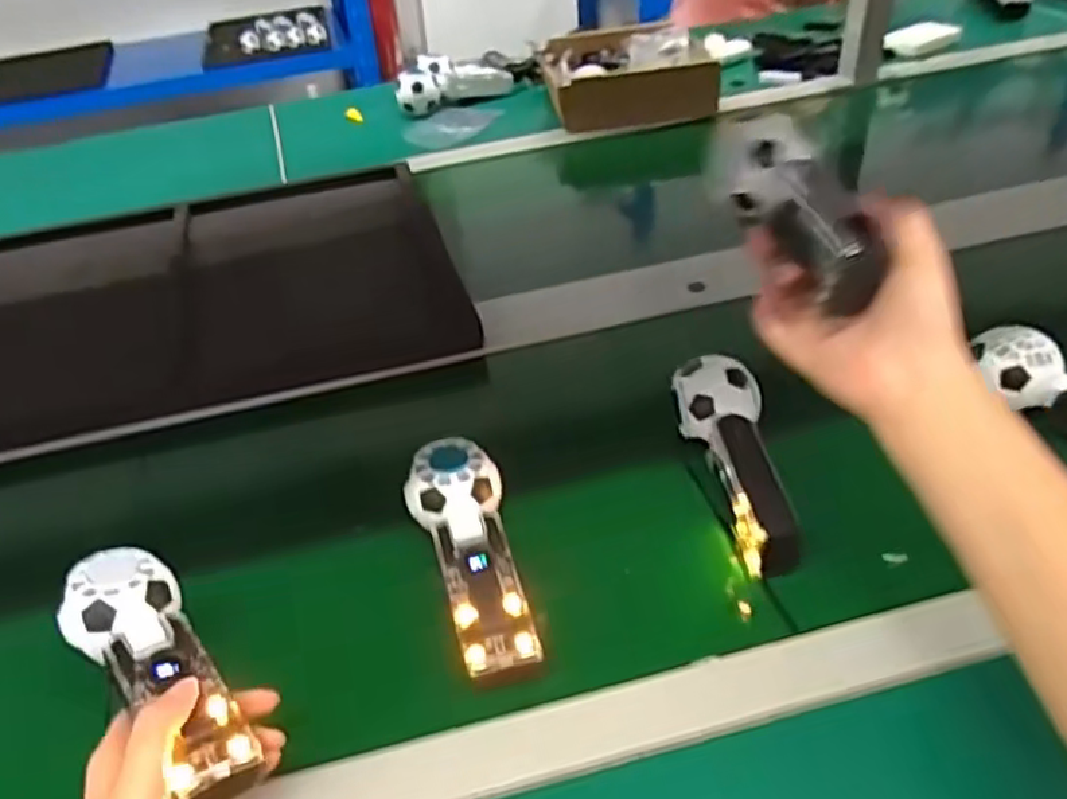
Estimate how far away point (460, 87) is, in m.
1.225
